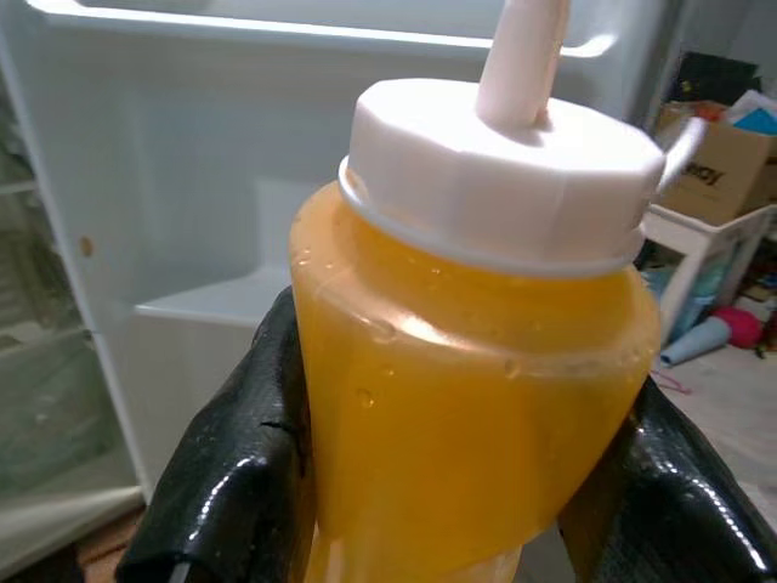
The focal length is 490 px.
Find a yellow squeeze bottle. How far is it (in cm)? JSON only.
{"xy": [478, 316], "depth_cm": 5.5}
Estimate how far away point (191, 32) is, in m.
0.273
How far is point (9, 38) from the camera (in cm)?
26.4
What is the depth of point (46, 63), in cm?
27.9
